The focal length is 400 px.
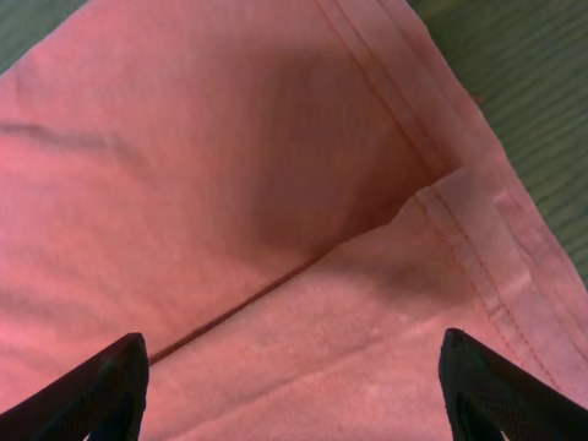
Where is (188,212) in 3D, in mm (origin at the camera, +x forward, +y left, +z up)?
(166, 44, 3)

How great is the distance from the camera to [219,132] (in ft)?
0.539

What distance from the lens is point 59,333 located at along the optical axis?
177 mm

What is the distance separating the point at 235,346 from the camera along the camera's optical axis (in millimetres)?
160

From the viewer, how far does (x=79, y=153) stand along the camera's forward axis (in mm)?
177

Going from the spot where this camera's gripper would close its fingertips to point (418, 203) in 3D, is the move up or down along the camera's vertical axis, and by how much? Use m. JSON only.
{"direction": "up", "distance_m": 0.041}

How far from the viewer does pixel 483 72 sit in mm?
145

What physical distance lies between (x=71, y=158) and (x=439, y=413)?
18.5cm

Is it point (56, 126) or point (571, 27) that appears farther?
point (56, 126)

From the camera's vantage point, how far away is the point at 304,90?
0.518 ft

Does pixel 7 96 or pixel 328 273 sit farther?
pixel 7 96

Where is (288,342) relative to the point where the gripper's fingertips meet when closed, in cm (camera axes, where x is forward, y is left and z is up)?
(6.1, 0.1, -1.3)

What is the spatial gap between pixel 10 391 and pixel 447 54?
0.238m

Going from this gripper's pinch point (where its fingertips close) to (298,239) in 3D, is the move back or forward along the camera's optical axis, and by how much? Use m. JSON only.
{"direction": "forward", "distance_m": 0.062}

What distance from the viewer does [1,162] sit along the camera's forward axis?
0.185m

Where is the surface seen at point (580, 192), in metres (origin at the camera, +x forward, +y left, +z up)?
(0.138, -0.100, 0.010)

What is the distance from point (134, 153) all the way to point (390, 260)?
0.382 ft

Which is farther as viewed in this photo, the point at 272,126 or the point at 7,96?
the point at 7,96

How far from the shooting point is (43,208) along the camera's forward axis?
0.180m

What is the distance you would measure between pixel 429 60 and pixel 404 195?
0.168ft

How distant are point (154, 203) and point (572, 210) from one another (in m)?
0.160

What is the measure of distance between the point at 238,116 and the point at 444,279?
4.02 inches

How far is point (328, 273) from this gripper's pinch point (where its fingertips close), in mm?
62

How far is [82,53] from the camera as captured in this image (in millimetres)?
178

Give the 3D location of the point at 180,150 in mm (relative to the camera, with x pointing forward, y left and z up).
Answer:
(168, 48, 30)
